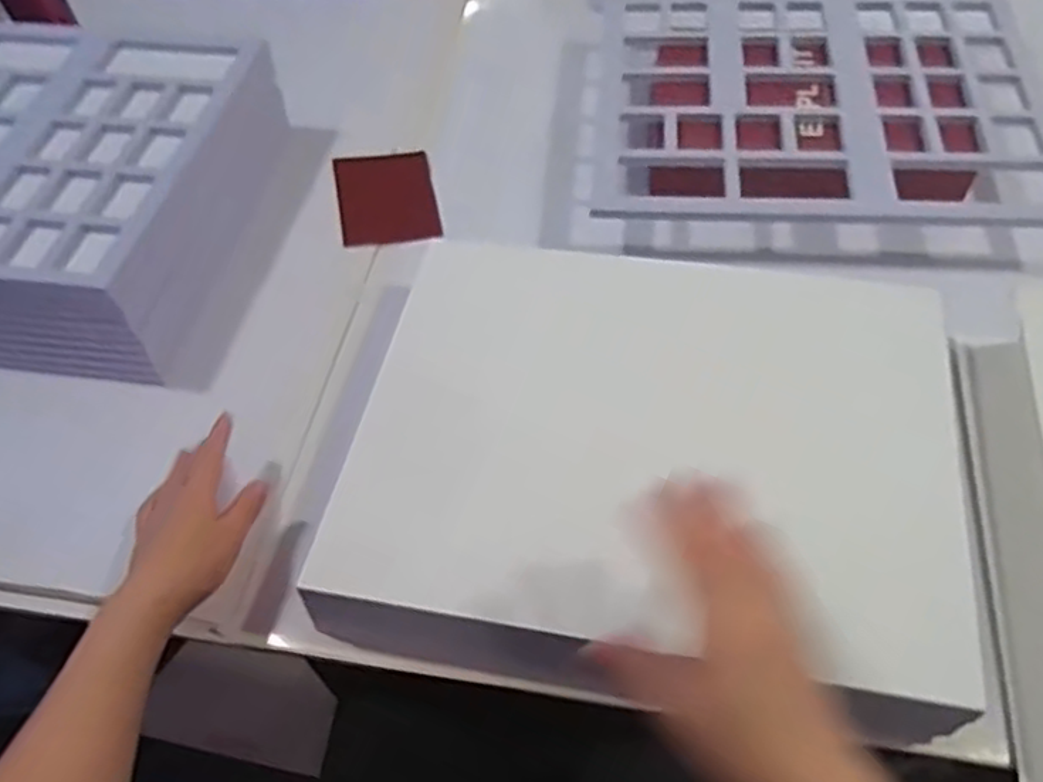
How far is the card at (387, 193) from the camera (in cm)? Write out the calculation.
Edges: (337, 206), (435, 192)
Real size: about 10.3 cm
Apparent size = sqrt((435 - 337)^2 + (206 - 192)^2) = 99 px
Focal length: about 820 px
Depth = focal length * real size / apparent size = 820 * 10.3 / 99 = 85.3 cm
